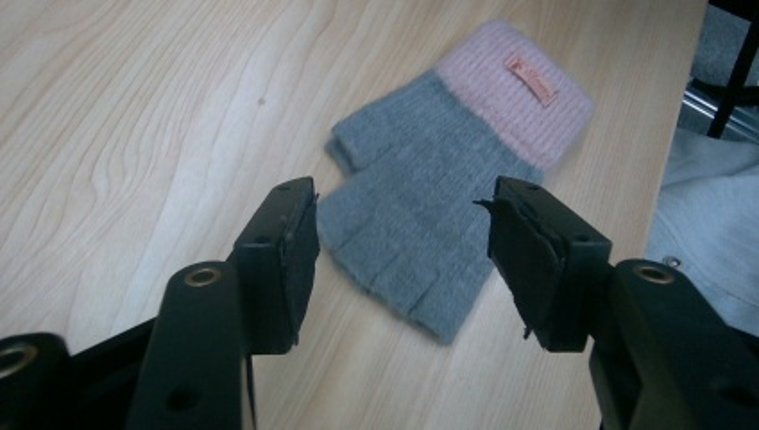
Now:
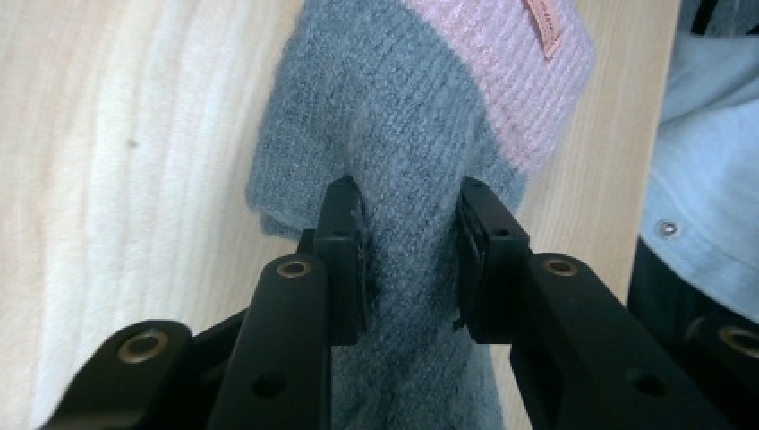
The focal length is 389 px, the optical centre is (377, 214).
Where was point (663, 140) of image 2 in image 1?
[670, 194]
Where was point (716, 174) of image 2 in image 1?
[715, 227]
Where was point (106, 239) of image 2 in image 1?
[224, 161]
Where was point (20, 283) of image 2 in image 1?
[153, 178]
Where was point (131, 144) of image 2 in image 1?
[260, 102]
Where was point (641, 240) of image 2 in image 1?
hidden
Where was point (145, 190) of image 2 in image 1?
[262, 134]
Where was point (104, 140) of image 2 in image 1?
[242, 95]
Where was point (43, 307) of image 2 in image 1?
[164, 199]
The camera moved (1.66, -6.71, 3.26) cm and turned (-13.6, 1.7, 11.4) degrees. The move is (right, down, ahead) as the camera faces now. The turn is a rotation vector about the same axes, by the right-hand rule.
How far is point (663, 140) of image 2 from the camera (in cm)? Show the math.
Same point in image 1: (670, 194)
Lens distortion: small
Corrected for the turn = (670, 194) rotated by (13.6, -1.7, -11.4) degrees = (650, 41)
Shift in y = 41 - 140 = -99 px
Pixels from centre = 41 - 214 = -173 px
Depth = (focal length * move down - pixels from centre * move ahead) / shift = (389 * (-6.71) - (-173) * 3.26) / (-99) = (-2610.19 - (-563.98)) / (-99) = -2046.21 / (-99) = 20.7 cm
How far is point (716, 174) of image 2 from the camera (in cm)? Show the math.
Same point in image 1: (715, 227)
Lens distortion: small
Corrected for the turn = (715, 227) rotated by (13.6, -1.7, -11.4) degrees = (695, 67)
Shift in y = 67 - 174 = -107 px
Pixels from centre = 67 - 214 = -147 px
Depth = (focal length * move down - pixels from centre * move ahead) / shift = (389 * (-6.71) - (-147) * 3.26) / (-107) = (-2610.19 - (-479.22)) / (-107) = -2130.97 / (-107) = 19.9 cm
